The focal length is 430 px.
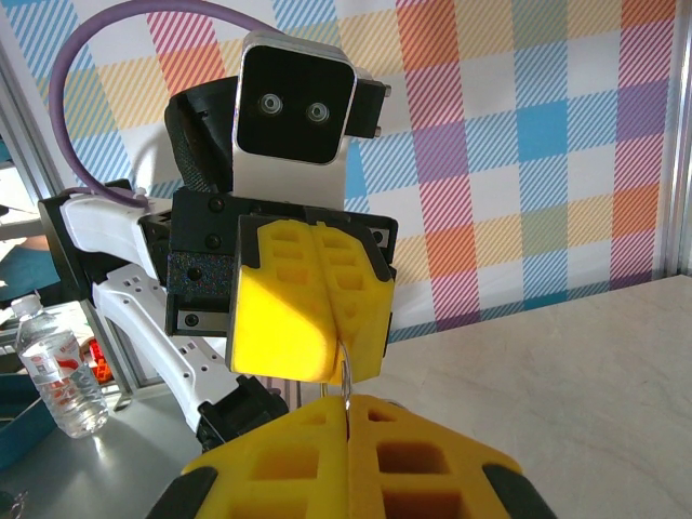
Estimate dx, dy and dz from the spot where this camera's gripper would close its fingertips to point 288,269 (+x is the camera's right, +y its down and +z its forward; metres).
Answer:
(-0.018, -0.032, 0.038)

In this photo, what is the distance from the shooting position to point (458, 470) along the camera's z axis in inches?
2.42

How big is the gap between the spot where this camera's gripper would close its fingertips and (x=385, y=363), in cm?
60.7

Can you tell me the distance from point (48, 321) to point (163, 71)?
40.1 centimetres

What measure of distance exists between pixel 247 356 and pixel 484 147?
66.6 centimetres

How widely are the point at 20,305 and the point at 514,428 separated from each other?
69.0cm

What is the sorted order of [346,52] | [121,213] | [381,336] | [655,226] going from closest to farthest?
[381,336] < [121,213] < [346,52] < [655,226]

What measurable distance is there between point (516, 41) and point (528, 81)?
63mm

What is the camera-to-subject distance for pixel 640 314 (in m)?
0.68

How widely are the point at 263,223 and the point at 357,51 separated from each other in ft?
1.83

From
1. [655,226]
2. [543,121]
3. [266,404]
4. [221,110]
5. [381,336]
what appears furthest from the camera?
[655,226]

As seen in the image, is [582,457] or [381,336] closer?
[381,336]

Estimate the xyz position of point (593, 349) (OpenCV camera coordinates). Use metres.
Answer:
(0.370, 0.130, 0.618)

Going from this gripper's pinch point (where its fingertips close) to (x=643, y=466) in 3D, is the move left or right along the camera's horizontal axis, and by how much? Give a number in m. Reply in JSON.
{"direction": "right", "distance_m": 0.312}

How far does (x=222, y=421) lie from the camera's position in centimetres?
40.4

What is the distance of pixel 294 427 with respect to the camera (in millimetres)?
76

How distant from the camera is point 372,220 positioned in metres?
0.20

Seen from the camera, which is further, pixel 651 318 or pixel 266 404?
pixel 651 318

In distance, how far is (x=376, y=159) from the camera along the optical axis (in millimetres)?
681

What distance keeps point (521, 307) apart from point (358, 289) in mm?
764

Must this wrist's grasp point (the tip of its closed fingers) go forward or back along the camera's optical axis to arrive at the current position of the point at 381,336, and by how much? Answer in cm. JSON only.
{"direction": "forward", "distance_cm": 3.6}

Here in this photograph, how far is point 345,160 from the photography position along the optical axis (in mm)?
182

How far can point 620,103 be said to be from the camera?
2.294 ft

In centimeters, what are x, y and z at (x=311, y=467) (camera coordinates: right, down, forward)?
(-0.5, 3.5, 7.1)

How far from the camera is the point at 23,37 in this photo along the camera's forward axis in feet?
1.88

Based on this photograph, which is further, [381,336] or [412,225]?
[412,225]

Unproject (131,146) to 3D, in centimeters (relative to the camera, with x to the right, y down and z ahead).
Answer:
(-31.6, -17.3, 63.5)
